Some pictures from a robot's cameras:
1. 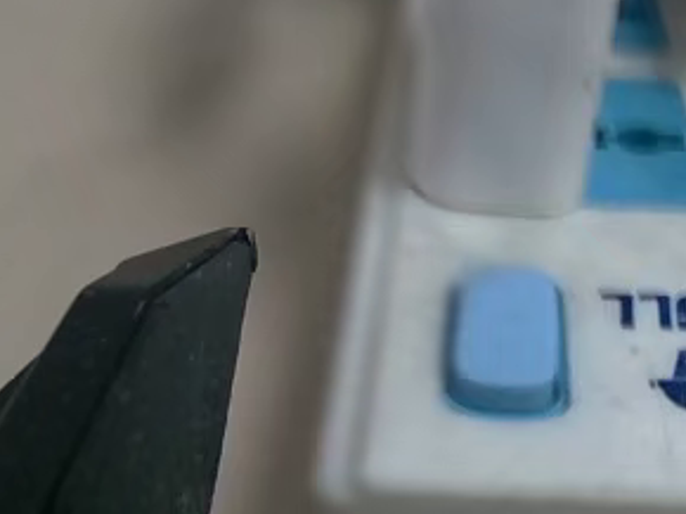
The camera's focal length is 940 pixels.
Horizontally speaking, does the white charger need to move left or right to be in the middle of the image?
left
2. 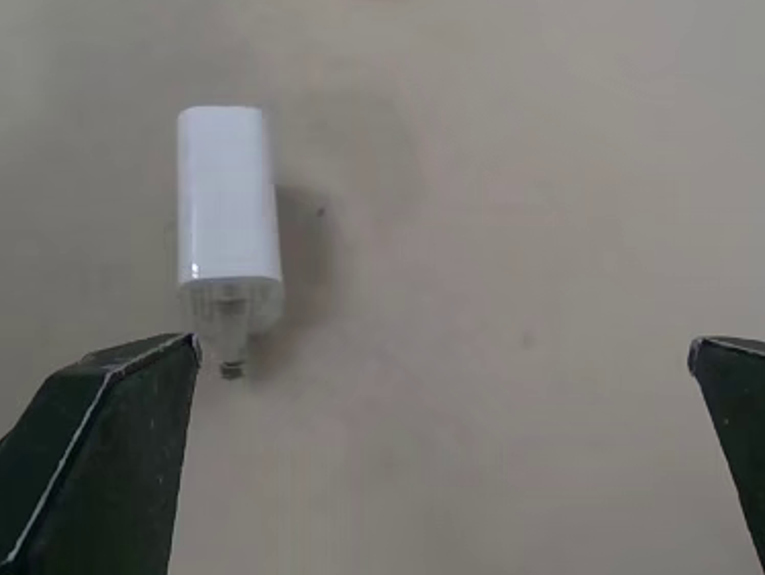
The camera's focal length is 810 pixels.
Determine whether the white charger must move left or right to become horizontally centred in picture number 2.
right
